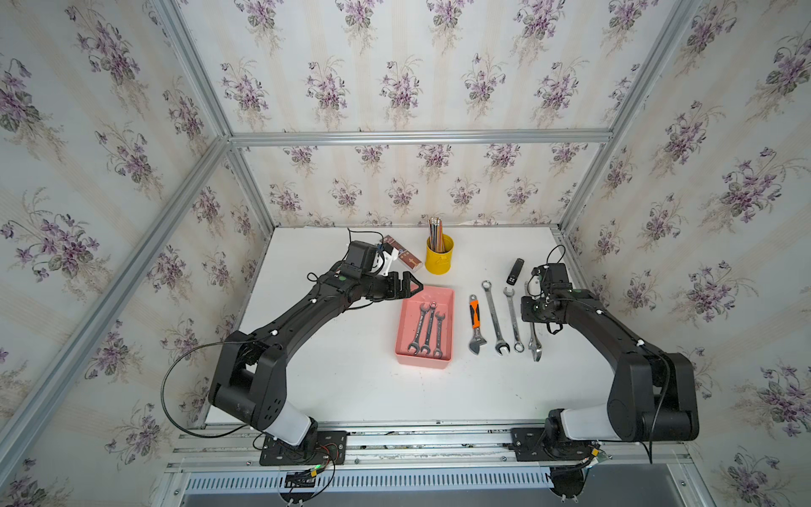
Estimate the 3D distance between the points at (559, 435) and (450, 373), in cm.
29.7
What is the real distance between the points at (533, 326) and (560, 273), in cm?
21.4
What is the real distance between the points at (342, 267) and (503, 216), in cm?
80.8
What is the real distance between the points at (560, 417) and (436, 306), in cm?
44.8
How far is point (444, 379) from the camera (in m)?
0.86
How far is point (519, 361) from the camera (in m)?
0.90
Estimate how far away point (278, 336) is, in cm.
47.2
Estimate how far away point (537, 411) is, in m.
0.82
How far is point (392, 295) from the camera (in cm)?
74.1
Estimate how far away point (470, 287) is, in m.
1.04
